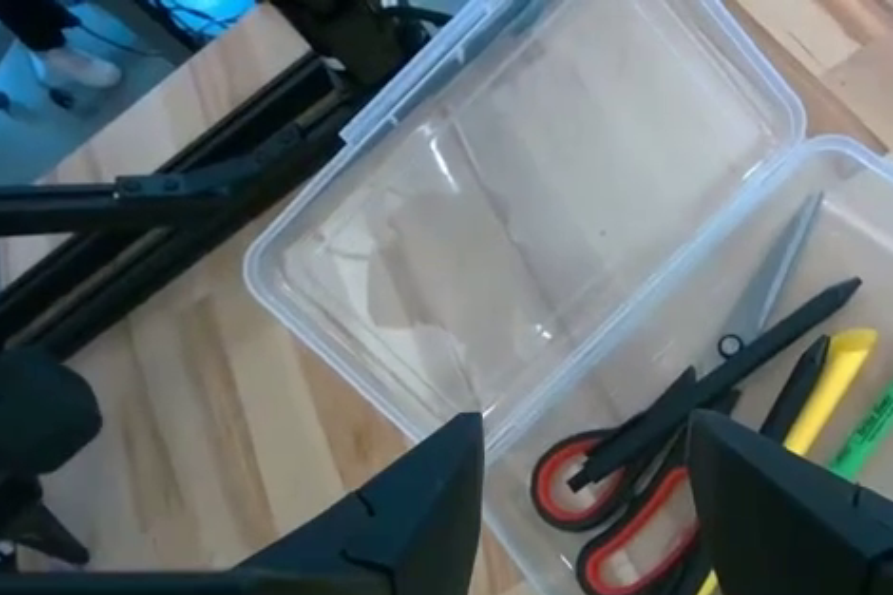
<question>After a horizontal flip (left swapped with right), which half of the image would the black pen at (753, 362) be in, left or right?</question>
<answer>Left.</answer>
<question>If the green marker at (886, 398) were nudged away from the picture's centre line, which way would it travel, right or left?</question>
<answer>Right.</answer>
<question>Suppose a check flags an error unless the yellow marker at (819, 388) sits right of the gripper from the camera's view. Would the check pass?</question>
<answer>Yes.</answer>
